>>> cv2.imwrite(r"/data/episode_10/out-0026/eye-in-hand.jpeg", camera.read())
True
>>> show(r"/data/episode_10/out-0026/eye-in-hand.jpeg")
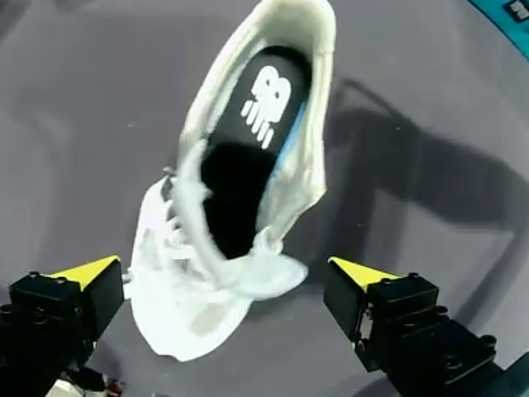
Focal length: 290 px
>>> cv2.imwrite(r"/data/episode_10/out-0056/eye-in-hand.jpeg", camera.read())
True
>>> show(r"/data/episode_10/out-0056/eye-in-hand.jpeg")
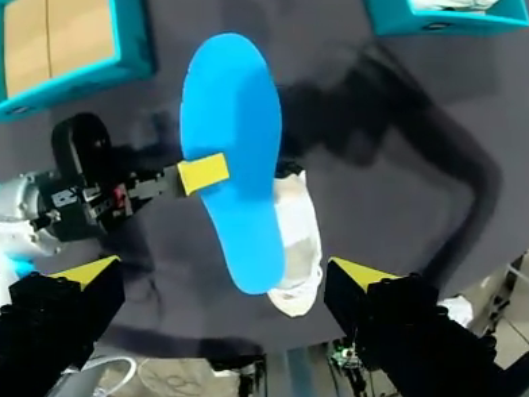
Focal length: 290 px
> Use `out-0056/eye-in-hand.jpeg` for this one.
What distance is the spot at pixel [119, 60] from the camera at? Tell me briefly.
I'd estimate 29.0 cm.
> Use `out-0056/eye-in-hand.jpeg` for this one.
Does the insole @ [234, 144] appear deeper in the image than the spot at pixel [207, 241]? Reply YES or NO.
NO.
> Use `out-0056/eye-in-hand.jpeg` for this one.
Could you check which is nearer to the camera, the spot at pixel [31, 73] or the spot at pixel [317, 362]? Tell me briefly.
The spot at pixel [31, 73] is closest.
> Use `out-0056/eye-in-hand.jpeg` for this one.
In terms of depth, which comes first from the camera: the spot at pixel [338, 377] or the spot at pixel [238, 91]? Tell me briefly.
The spot at pixel [238, 91], it seems.
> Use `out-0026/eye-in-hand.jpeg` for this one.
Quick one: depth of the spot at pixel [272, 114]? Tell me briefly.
It's 23.7 cm away.
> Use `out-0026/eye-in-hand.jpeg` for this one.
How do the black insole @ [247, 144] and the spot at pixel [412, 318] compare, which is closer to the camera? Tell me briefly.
The spot at pixel [412, 318] is nearer the lens.
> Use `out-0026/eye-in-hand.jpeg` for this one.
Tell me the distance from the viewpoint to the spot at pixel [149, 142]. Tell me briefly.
Approximately 23.0 cm.
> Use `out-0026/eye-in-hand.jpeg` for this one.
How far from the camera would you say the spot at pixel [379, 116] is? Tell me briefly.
About 26.9 cm.
